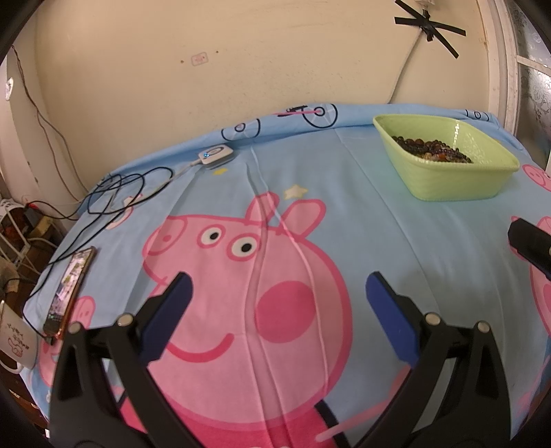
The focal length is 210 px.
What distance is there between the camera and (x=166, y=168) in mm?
409

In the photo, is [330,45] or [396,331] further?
[330,45]

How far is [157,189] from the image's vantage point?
346 millimetres

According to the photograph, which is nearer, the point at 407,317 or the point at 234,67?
the point at 407,317

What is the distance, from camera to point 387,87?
1.133 feet

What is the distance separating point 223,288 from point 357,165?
21.6cm

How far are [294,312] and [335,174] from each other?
0.176 m

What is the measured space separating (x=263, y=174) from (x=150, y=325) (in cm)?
25.2

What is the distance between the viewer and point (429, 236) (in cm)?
15.0

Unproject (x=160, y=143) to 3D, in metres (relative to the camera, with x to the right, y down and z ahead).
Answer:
(-0.283, -0.180, 0.430)

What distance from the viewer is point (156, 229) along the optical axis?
0.247m

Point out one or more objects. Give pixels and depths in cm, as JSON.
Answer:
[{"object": "cream wall", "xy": [240, 62], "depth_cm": 32.9}]

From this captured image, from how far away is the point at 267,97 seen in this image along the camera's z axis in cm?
37.8

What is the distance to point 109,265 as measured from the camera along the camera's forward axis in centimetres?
21.2

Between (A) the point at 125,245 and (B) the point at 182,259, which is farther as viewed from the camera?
(A) the point at 125,245

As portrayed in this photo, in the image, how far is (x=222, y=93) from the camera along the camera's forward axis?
0.370 meters

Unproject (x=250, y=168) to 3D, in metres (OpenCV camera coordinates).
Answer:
(-0.043, -0.076, 0.313)

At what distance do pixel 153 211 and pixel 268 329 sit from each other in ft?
0.839
